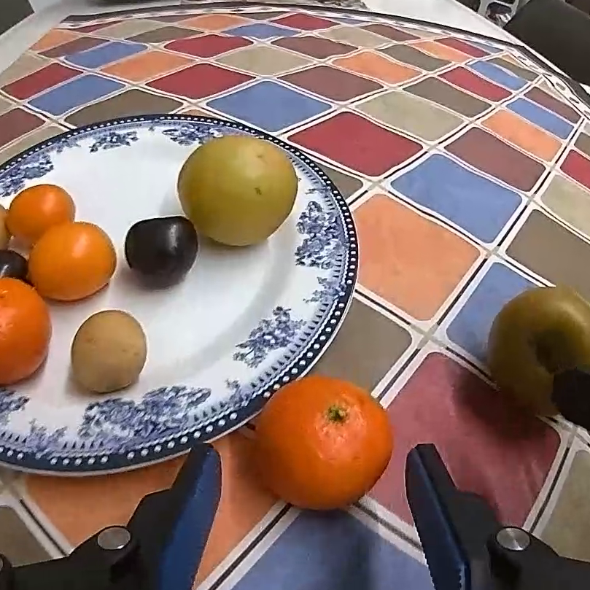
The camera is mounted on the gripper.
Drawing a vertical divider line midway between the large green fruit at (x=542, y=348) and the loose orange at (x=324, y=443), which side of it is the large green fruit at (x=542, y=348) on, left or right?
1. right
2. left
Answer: 1. right
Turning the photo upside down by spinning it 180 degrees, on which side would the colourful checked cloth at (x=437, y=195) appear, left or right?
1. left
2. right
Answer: 1. left
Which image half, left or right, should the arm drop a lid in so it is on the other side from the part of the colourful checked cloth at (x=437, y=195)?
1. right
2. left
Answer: 2. left
